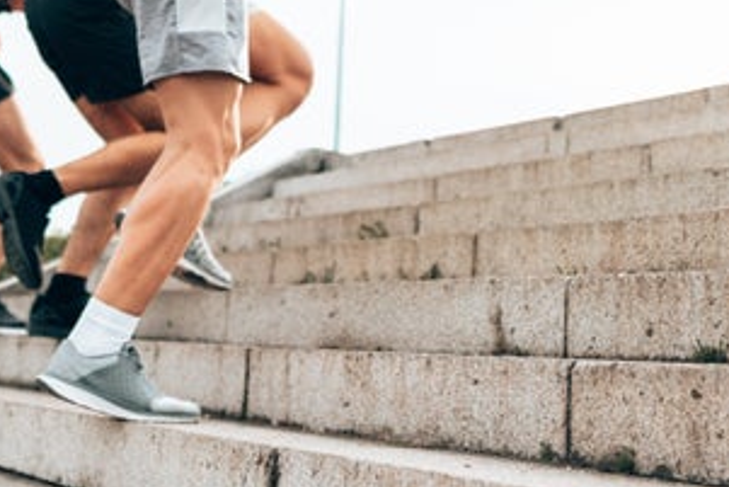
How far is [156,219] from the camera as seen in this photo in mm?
2860

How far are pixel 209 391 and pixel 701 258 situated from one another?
5.13ft

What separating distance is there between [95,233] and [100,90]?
0.57 metres

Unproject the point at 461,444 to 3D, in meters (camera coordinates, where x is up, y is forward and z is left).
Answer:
(-0.48, 2.68, -0.23)

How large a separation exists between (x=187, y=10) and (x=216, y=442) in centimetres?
111

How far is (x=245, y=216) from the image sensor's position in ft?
24.7

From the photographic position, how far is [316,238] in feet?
18.7

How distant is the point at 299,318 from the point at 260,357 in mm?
468

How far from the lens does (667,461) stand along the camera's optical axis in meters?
2.26

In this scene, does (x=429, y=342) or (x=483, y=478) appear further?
(x=429, y=342)

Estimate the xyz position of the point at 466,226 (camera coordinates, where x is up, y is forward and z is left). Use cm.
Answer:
(8, 482, -44)

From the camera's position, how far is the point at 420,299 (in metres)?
3.36

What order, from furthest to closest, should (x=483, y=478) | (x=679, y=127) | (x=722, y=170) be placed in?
(x=679, y=127) > (x=722, y=170) > (x=483, y=478)

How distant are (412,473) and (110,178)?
1977 mm

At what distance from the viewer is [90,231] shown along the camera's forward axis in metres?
4.22

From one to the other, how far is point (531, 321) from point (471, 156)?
405 centimetres

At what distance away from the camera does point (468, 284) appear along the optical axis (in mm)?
3216

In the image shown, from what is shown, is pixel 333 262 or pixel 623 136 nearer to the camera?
pixel 333 262

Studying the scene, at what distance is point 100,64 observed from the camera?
13.0 feet

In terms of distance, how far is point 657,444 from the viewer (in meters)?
2.28

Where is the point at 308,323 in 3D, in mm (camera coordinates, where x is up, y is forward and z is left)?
(-269, 3774, 191)

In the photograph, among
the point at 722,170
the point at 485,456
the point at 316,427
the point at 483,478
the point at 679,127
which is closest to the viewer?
the point at 483,478
